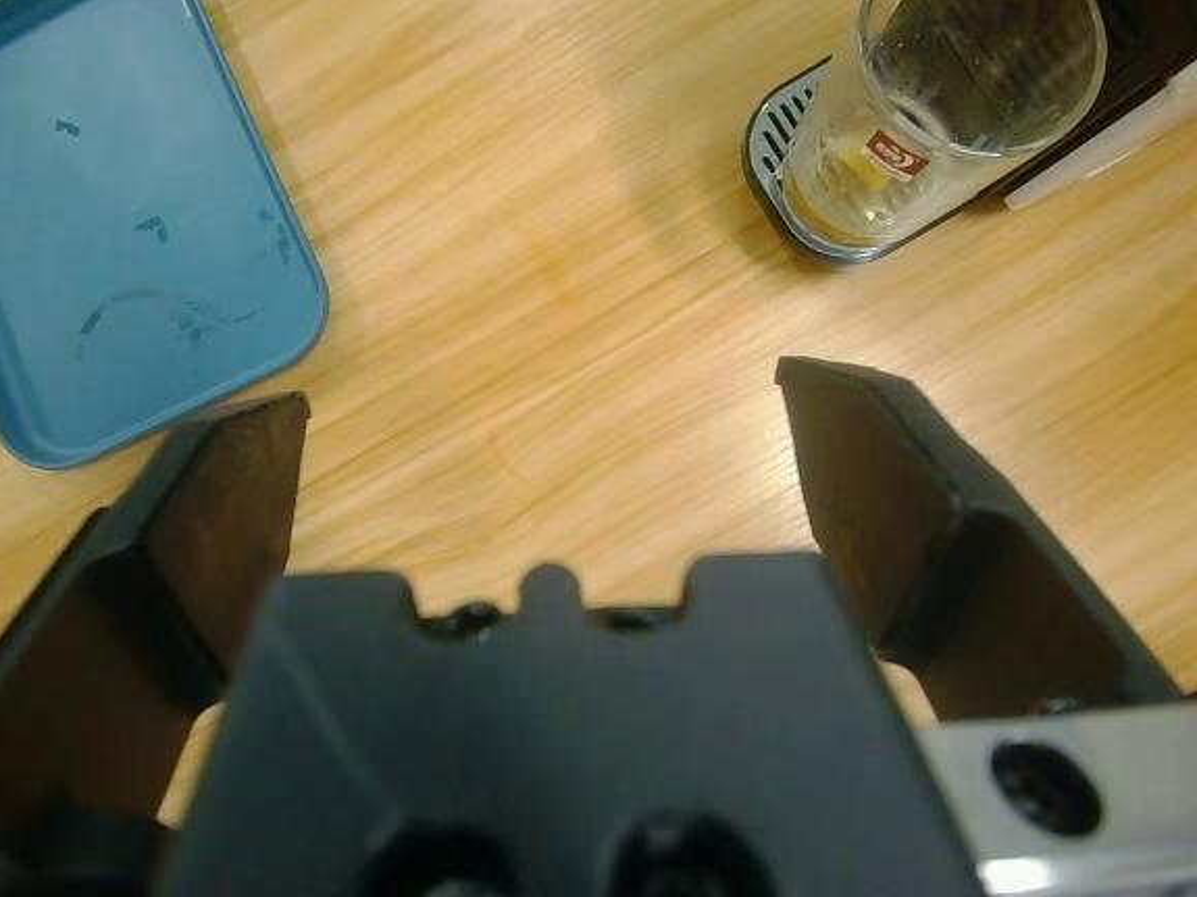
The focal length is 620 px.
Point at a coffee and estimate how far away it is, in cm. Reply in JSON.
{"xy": [854, 211], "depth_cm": 21.6}
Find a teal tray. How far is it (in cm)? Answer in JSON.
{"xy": [84, 190], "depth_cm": 29.7}
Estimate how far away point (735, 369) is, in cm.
27.8
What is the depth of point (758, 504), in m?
0.27
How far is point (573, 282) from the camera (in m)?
0.28
